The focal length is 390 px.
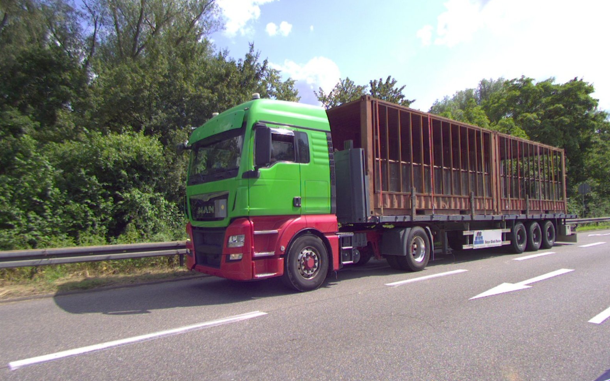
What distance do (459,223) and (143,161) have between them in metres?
10.2

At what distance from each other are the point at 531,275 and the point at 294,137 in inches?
233

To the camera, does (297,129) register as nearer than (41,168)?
Yes

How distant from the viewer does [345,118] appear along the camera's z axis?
10805 millimetres

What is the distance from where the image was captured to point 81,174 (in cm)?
1107

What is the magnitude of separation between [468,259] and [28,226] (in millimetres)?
12222

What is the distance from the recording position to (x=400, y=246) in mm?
9260

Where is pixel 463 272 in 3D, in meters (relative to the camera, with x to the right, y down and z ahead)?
(3.64, 1.82, 9.09)

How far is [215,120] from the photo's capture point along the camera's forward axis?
7349 mm

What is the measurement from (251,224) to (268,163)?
3.35ft

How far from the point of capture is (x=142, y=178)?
12888 millimetres

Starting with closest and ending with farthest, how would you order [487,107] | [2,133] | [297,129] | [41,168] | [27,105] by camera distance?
[297,129]
[41,168]
[2,133]
[27,105]
[487,107]

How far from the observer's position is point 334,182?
7.82 m

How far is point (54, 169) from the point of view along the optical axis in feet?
38.2

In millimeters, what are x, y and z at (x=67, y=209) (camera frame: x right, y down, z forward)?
(-6584, 520, 10395)

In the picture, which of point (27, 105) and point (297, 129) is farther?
point (27, 105)

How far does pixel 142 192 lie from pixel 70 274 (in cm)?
480

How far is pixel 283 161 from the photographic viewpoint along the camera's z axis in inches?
273

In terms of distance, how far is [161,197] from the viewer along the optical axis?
12600 mm

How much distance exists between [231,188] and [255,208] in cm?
58

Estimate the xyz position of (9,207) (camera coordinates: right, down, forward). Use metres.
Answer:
(-7.75, 0.42, 9.76)

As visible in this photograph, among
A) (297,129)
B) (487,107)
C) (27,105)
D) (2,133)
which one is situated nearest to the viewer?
(297,129)
